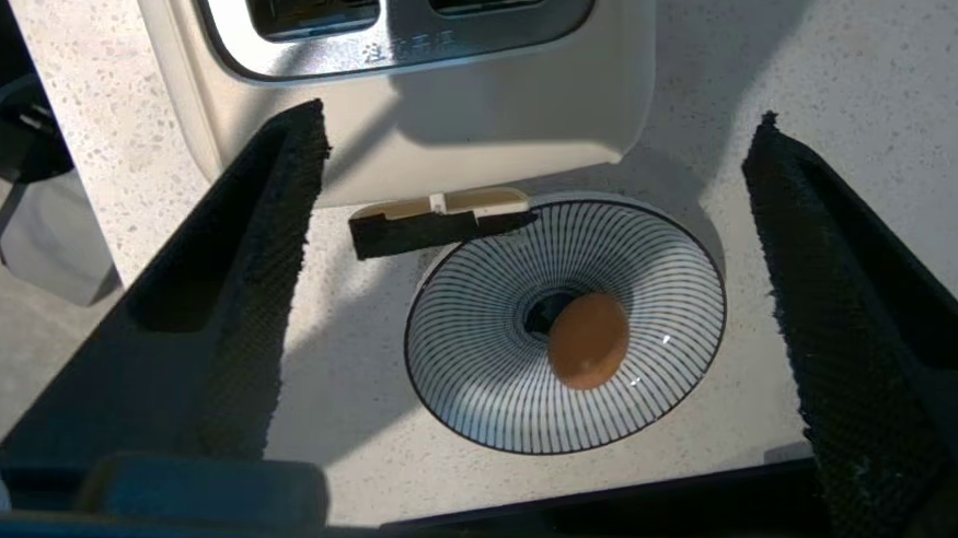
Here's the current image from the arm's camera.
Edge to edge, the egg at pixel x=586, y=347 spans 43 millimeters.
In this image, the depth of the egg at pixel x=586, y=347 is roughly 381 millimeters.
